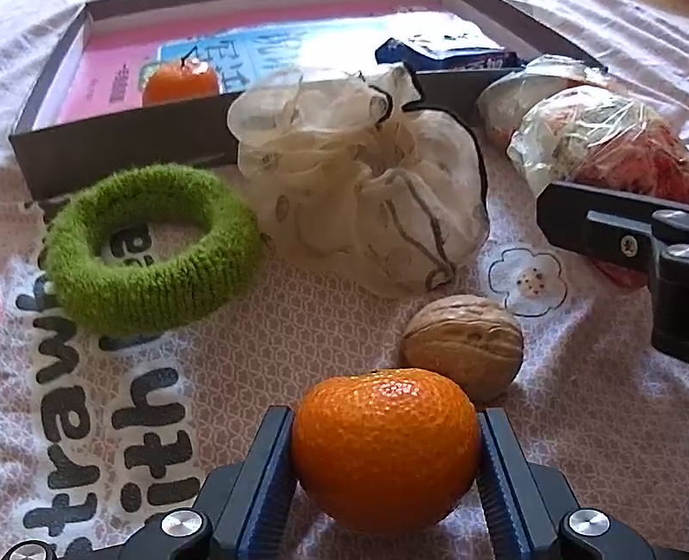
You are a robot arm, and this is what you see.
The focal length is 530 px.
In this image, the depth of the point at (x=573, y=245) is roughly 13.7 centimetres.
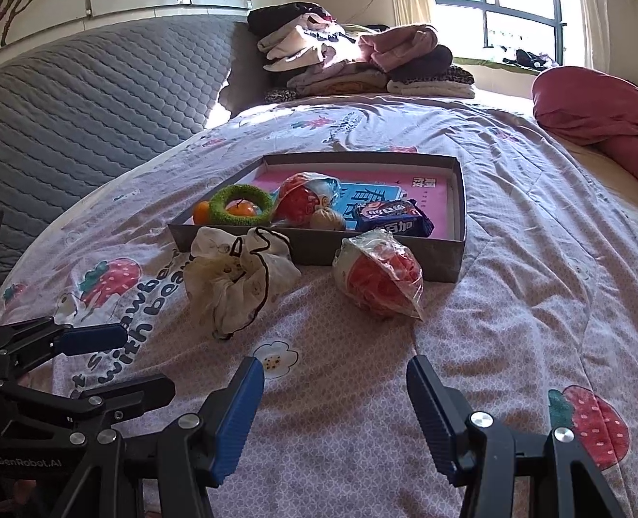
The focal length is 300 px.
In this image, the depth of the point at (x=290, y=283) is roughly 21.3 centimetres.
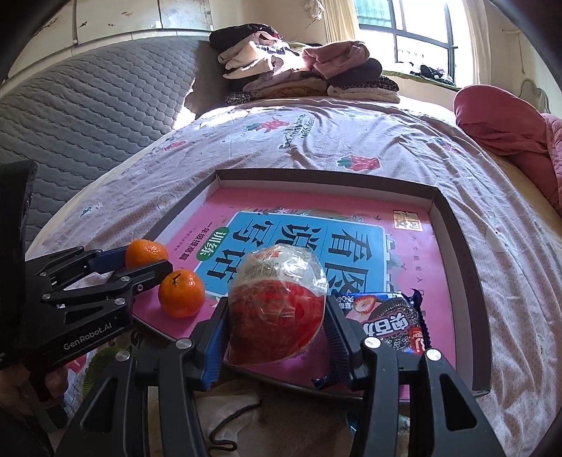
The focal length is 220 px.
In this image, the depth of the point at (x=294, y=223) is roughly 22.4 centimetres.
